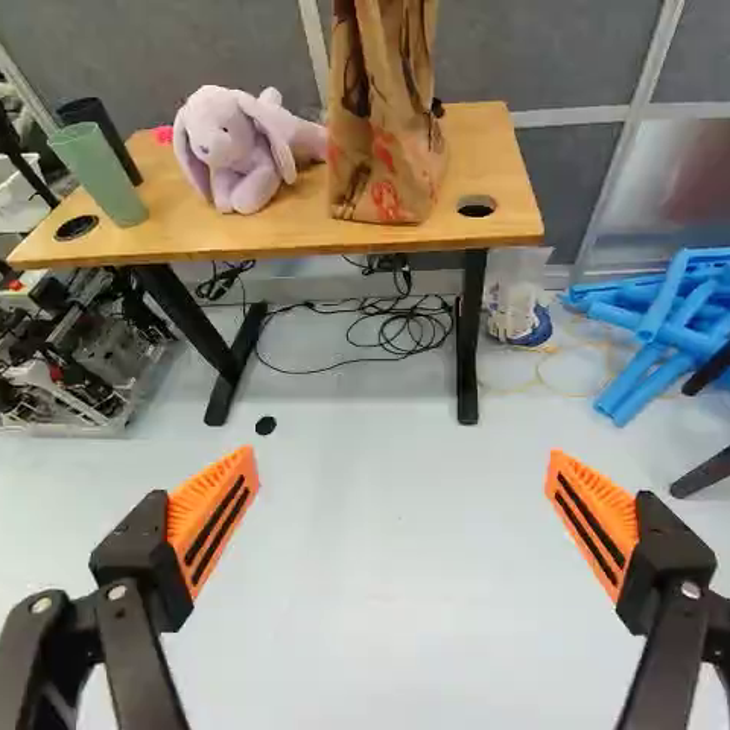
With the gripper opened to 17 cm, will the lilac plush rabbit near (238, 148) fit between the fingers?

nope

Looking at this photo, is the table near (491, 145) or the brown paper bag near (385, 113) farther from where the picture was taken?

the table

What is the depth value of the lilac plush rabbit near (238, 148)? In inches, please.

Looks like 25.7 in.

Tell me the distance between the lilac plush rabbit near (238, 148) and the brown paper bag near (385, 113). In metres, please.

It comes to 0.311 m.

